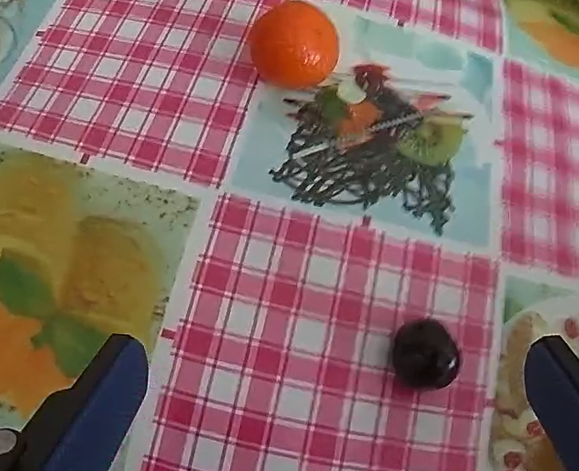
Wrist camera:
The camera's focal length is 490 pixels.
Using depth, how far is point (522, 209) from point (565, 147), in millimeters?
It comes to 53 millimeters.
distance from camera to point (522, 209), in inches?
8.3 inches, roughly.
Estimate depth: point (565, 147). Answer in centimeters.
Looks like 22.7 centimeters.
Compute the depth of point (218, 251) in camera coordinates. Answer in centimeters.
Approximately 19.0 centimeters.
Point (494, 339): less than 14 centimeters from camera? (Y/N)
N
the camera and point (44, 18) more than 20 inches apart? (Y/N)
N
